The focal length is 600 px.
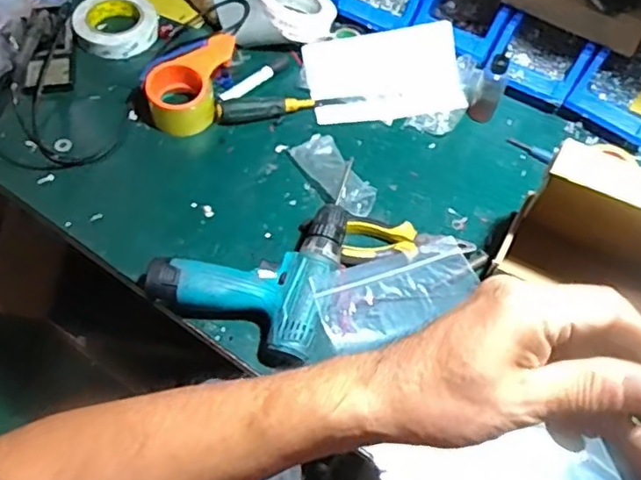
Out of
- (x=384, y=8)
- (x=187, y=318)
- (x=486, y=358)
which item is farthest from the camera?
(x=384, y=8)

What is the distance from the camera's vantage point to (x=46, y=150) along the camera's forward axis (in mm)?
764

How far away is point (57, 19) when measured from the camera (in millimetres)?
845

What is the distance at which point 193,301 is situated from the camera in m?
0.63

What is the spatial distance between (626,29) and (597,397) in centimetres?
67.2

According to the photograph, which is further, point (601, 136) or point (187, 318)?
point (601, 136)

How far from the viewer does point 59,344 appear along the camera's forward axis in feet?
4.19

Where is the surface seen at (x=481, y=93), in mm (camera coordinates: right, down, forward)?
(215, -196, 839)

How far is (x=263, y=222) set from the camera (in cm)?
73.7

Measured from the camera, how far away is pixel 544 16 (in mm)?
857

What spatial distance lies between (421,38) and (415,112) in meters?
0.12

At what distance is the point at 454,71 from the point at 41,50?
571mm

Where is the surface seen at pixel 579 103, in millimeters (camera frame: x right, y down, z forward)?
(344, -182, 845)

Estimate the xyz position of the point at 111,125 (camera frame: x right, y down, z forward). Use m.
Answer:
(-0.287, -0.157, 0.811)

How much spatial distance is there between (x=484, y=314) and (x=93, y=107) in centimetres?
72.4

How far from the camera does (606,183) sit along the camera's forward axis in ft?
1.97

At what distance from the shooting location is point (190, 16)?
0.95 m

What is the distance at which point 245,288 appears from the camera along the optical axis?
0.64m

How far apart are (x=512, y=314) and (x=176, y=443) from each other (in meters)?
0.18

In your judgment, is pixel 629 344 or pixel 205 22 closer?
pixel 629 344

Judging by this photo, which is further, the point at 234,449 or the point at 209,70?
the point at 209,70

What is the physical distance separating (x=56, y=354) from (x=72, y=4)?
0.75 m

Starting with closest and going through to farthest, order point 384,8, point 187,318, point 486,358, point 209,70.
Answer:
point 486,358, point 187,318, point 209,70, point 384,8
